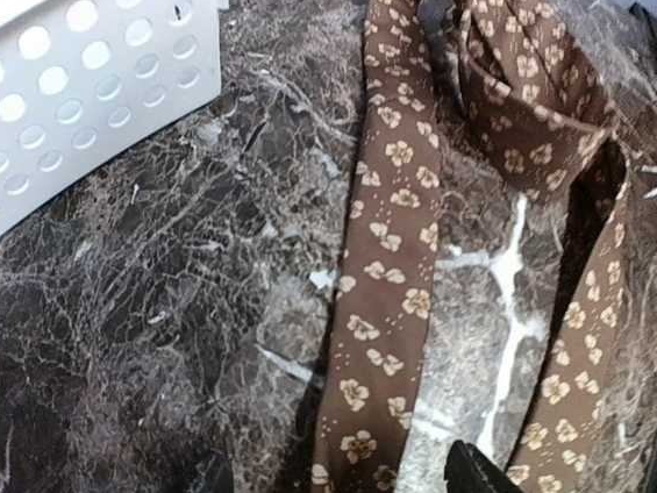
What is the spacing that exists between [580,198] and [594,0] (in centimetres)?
30.1

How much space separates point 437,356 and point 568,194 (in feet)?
0.361

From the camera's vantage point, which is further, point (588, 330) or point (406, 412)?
point (588, 330)

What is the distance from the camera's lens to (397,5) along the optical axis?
0.639ft

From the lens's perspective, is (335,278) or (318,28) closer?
(335,278)

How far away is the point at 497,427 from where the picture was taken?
12.4 centimetres

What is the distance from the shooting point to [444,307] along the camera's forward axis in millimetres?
139

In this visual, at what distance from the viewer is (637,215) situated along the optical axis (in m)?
0.177

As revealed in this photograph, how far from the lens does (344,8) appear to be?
0.663 feet

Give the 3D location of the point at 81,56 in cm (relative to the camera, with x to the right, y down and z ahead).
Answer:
(-7.0, -5.5, 9.0)

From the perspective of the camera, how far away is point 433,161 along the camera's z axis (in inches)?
6.25

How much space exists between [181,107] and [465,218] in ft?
0.401

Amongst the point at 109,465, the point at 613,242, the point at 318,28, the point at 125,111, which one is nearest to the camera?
the point at 109,465

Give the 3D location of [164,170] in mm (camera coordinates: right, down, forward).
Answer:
(-64, -30, 145)

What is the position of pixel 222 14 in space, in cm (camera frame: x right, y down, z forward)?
(-5.7, -12.6, 18.6)

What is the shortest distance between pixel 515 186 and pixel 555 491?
0.131 meters

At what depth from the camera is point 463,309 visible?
0.140 m

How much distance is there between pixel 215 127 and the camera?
0.156 meters

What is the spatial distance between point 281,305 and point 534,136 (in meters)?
0.116

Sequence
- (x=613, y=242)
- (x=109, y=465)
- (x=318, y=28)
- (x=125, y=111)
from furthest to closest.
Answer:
(x=318, y=28) → (x=613, y=242) → (x=125, y=111) → (x=109, y=465)

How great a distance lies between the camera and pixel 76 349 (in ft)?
0.372
